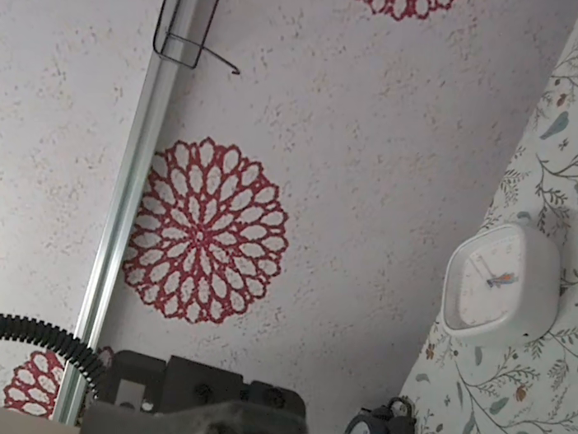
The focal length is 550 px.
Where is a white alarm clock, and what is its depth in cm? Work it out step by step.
Pixel: (504, 270)
Edge pixels: (497, 343), (504, 225)
Apparent size = √((504 - 497)² + (343 - 225)²) = 118 px
True size ≈ 9.6 cm
Depth = focal length × true size / apparent size = 550 × 9.6 / 118 = 44.7 cm
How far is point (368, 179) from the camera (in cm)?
63.1
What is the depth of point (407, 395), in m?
0.62
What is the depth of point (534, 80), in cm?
59.3
